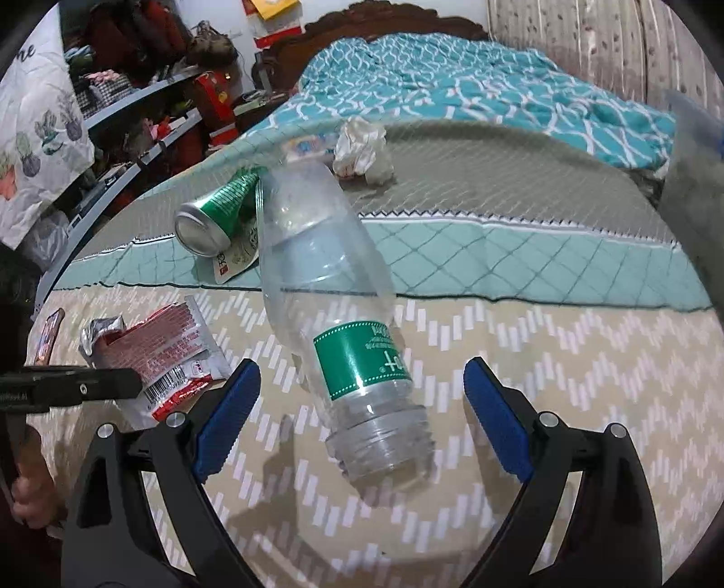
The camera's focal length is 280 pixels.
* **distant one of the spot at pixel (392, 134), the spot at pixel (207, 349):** the spot at pixel (392, 134)
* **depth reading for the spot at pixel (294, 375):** 157mm
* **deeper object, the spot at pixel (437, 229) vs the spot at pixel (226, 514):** the spot at pixel (437, 229)
